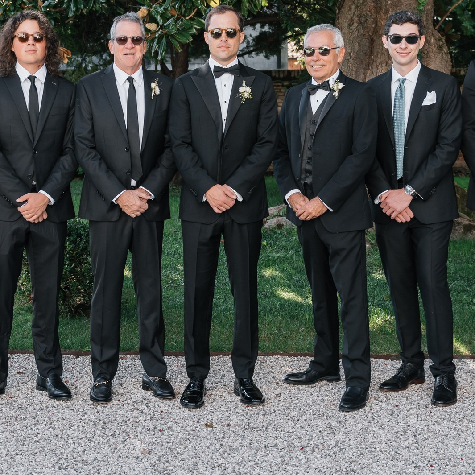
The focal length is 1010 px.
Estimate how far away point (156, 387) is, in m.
4.74
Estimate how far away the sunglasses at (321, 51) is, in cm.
469.3
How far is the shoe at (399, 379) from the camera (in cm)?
487.9
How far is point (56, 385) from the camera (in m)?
4.71
